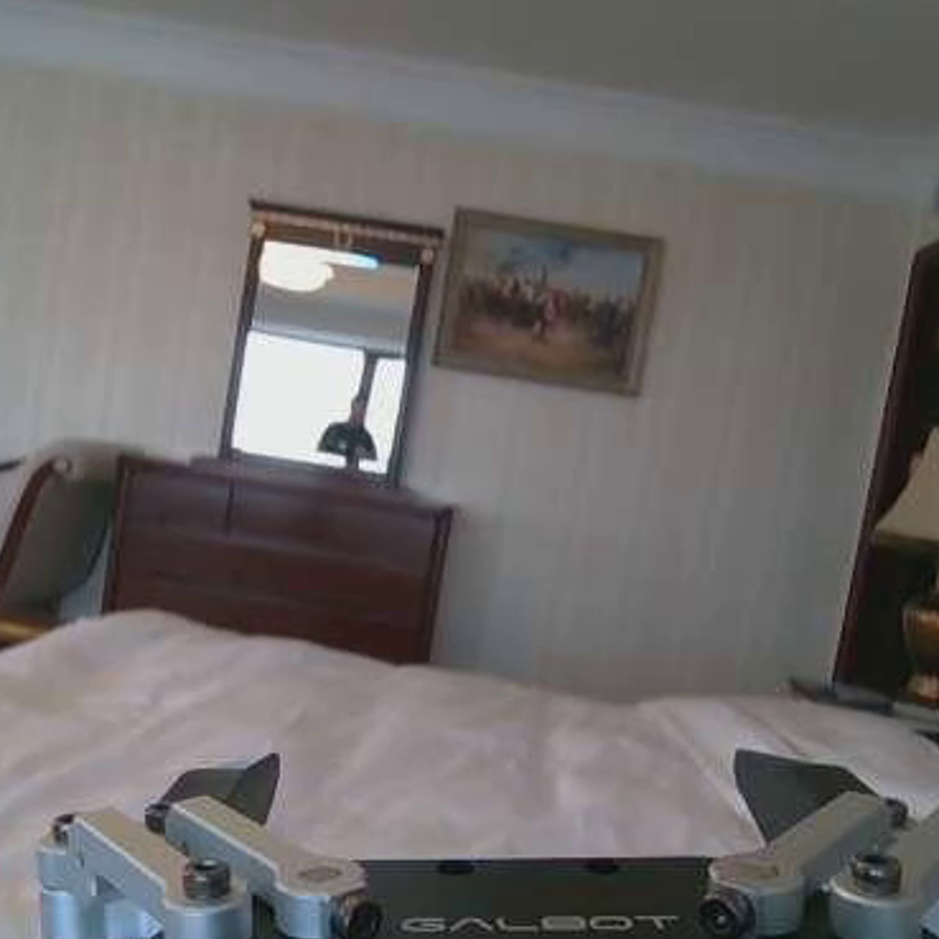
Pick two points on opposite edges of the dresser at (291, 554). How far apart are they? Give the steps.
Real span ~ 109.8 cm
Opposite edges: (114, 522), (440, 582)
Span in the image = sqrt((440 - 114)**2 + (582 - 522)**2) = 331 px
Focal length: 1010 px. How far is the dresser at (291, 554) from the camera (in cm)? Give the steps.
Depth = focal length * real span / span in the image = 1010 * 109.8 / 331 = 335.0 cm
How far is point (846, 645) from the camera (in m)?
3.62
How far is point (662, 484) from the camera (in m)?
3.72
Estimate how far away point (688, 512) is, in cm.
372.2
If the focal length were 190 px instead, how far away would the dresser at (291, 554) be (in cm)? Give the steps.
Depth = focal length * real span / span in the image = 190 * 109.8 / 331 = 63.0 cm
